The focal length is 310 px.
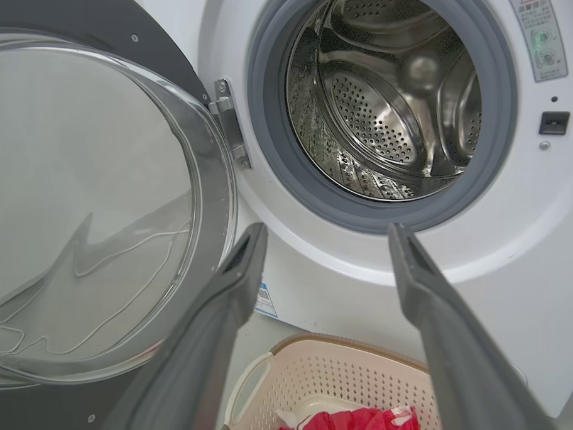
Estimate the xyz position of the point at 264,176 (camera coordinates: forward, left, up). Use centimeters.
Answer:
(52.4, 3.6, 6.4)

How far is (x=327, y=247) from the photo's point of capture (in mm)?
526

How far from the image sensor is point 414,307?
0.09m

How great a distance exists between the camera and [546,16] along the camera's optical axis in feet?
0.76

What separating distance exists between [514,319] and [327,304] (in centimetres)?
30.6

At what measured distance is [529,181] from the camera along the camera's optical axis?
0.992ft

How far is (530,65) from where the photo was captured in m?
0.26

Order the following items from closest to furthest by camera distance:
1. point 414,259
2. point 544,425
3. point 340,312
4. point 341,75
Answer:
point 544,425 < point 414,259 < point 340,312 < point 341,75

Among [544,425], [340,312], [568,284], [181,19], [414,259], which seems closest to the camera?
[544,425]

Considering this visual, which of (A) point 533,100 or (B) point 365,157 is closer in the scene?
(A) point 533,100

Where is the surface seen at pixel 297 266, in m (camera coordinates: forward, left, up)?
(0.571, -0.020, -0.095)

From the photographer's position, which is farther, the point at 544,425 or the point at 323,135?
the point at 323,135

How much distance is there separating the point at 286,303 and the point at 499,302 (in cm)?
40.3

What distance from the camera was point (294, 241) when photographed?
552 millimetres

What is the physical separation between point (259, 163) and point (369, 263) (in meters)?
0.24

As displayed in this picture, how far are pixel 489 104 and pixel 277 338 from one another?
629 millimetres

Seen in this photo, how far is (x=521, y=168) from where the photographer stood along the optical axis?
0.992 ft

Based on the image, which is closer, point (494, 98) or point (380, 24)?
point (494, 98)

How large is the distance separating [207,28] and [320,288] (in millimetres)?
441

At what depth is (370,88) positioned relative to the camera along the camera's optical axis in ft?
2.38

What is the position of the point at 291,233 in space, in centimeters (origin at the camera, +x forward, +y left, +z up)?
(55.4, -0.9, -3.3)

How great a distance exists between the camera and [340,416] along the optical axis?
1.655 feet

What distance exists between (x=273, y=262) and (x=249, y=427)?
265 millimetres
